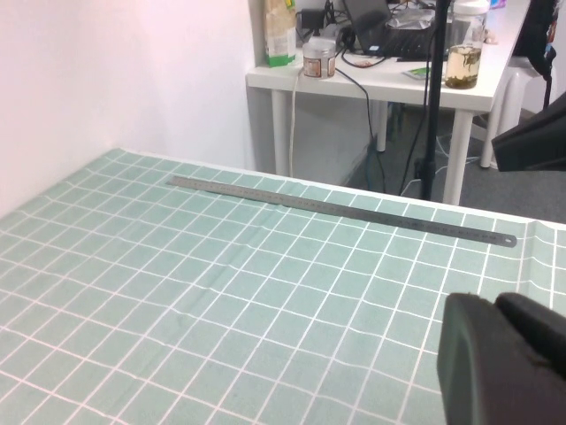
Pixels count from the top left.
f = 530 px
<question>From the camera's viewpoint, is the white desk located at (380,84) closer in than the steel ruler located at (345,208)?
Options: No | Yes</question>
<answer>No</answer>
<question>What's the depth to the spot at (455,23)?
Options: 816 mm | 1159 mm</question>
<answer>1159 mm</answer>
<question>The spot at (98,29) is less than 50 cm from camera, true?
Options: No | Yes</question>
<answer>No</answer>
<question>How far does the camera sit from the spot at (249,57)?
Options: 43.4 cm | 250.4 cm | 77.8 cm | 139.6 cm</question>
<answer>139.6 cm</answer>
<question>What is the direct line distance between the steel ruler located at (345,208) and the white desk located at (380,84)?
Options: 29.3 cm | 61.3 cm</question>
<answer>61.3 cm</answer>
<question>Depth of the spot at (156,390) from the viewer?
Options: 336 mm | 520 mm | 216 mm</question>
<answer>520 mm</answer>
